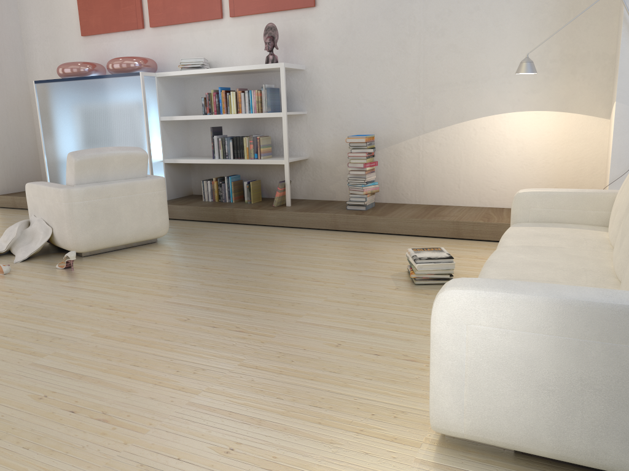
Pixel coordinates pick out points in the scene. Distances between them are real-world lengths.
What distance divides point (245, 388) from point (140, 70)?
4774mm

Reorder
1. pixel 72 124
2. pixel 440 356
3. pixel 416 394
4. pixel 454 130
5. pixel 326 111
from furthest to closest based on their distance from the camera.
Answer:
pixel 72 124 → pixel 326 111 → pixel 454 130 → pixel 416 394 → pixel 440 356

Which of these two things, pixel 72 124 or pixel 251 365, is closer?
pixel 251 365

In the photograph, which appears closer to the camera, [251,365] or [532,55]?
[251,365]

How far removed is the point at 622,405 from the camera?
4.78ft

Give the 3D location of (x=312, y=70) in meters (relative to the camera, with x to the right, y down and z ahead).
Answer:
(-0.02, -1.69, 5.58)

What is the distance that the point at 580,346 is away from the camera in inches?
58.0

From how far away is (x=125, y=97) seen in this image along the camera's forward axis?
19.2ft

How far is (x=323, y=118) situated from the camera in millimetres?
5635

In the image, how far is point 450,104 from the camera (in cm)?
505

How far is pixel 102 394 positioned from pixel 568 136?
165 inches

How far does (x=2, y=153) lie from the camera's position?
7149mm

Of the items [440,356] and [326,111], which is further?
[326,111]

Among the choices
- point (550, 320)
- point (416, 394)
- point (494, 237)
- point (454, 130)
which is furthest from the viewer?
point (454, 130)

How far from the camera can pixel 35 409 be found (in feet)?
6.88

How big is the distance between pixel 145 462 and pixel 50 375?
0.88 metres

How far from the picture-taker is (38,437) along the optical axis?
1.91 metres

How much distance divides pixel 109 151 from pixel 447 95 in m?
3.02

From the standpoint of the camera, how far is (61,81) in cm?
622

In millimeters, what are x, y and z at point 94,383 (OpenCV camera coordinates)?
(-921, 622, 2285)

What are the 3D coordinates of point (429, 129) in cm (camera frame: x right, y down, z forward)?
(109, -101, 519)

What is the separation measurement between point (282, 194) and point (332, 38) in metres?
1.62

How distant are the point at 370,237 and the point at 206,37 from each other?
3.06 m
